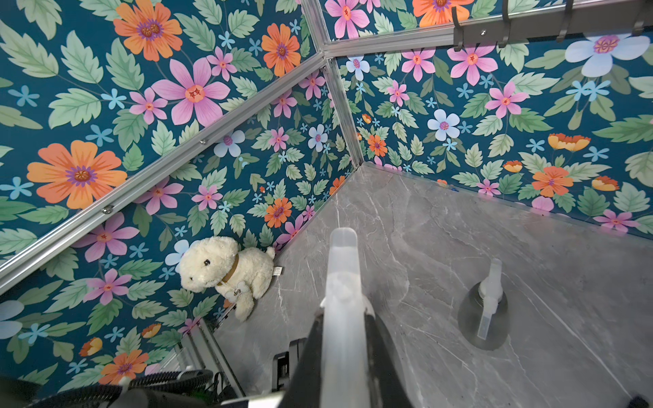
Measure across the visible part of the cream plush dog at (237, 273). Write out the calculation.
Real size ~ 22.6 cm
Endpoints: (190, 245), (266, 290)
Size in pixels = sqrt((266 - 190)**2 + (290 - 245)**2) = 88 px
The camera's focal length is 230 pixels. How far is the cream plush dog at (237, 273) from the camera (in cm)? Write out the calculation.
Distance from the camera = focal length * real size / size in pixels = 230 * 22.6 / 88 = 59.1 cm
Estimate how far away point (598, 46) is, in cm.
35.3
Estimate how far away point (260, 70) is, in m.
0.587
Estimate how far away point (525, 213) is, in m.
0.569
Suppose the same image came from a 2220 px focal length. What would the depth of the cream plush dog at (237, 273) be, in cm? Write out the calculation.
Distance from the camera = focal length * real size / size in pixels = 2220 * 22.6 / 88 = 570.1 cm
